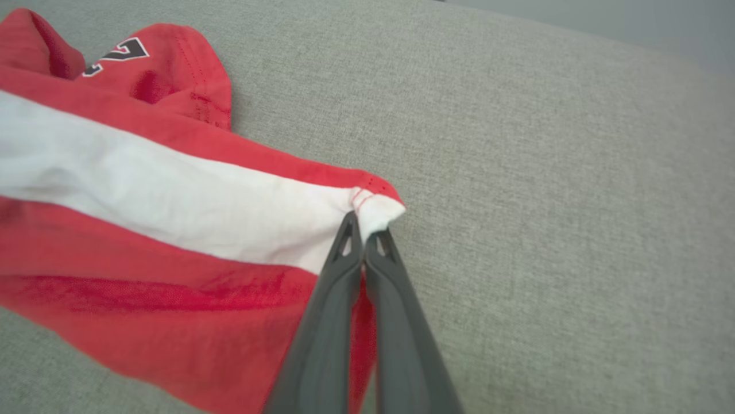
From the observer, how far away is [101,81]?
0.446 ft

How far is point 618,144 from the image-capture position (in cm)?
16.1

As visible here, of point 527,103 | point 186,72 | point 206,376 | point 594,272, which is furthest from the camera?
point 527,103

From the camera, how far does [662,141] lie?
0.536 ft

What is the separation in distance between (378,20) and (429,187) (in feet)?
0.496

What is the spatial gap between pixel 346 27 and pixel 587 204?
0.195 meters

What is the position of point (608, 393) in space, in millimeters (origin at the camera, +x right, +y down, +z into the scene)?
(97, 76, 106)

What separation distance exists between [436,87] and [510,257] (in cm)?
11.2

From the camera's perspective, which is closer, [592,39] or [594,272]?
[594,272]

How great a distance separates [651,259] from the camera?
5.08 inches

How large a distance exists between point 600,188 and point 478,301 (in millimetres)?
95

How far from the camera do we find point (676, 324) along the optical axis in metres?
0.116

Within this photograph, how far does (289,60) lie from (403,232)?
0.139 meters

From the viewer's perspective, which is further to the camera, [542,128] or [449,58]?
[449,58]

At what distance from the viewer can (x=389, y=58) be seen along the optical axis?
18.8 centimetres

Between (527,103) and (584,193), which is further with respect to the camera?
(527,103)

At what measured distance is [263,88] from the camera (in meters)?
0.171

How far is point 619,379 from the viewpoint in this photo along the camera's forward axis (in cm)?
10.8

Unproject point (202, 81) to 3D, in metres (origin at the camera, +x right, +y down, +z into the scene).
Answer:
(-0.088, -0.066, 0.148)

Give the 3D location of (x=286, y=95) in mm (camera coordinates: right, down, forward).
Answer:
(-49, -66, 169)

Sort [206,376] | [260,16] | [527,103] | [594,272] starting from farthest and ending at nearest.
[260,16]
[527,103]
[594,272]
[206,376]

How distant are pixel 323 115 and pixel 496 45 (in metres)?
0.143

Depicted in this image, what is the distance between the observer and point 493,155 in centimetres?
15.3
